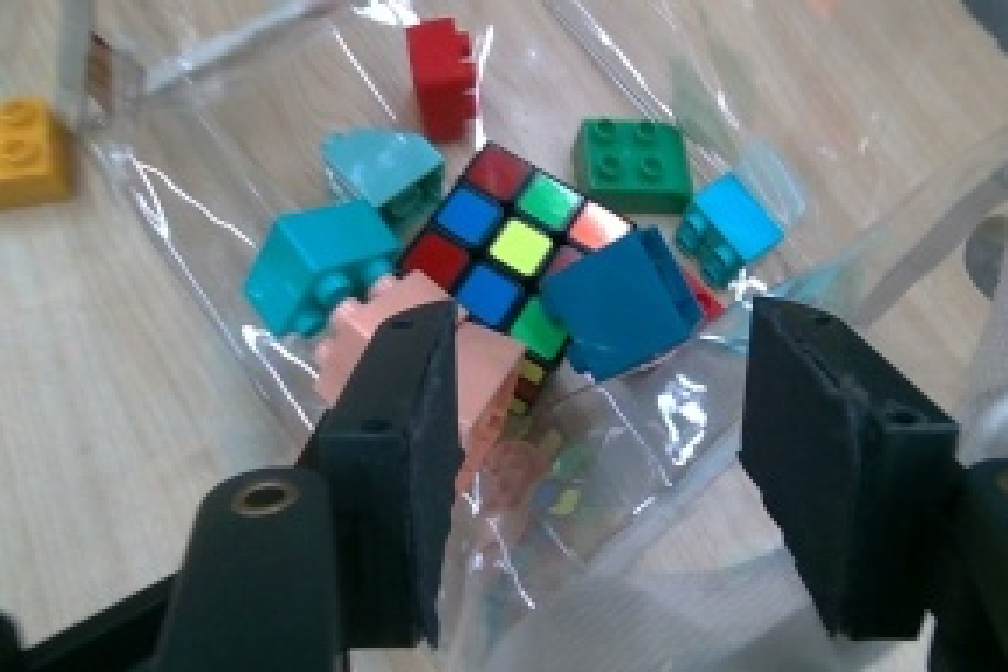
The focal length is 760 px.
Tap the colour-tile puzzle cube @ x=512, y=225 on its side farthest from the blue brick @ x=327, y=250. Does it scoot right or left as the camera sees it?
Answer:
left
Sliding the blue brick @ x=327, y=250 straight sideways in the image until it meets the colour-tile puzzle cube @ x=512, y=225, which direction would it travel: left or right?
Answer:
right
